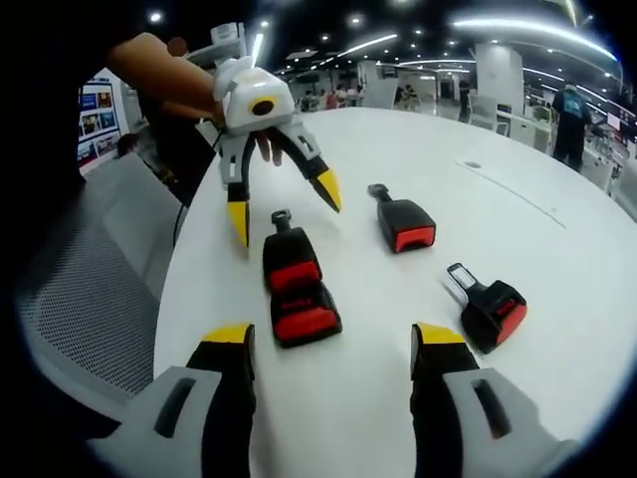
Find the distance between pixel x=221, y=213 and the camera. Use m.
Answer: Pixel x=221, y=213 lies at roughly 0.354 m from the camera.
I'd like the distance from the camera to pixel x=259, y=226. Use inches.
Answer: The camera is separated from pixel x=259, y=226 by 11.6 in.
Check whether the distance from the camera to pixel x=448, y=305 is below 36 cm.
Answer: yes
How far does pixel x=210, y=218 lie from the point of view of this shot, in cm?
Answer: The depth of pixel x=210, y=218 is 34.6 cm.
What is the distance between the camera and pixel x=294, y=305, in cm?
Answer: The z-distance from the camera to pixel x=294, y=305 is 14.8 cm.
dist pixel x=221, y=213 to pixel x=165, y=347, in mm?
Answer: The distance from pixel x=221, y=213 to pixel x=165, y=347 is 260 mm.
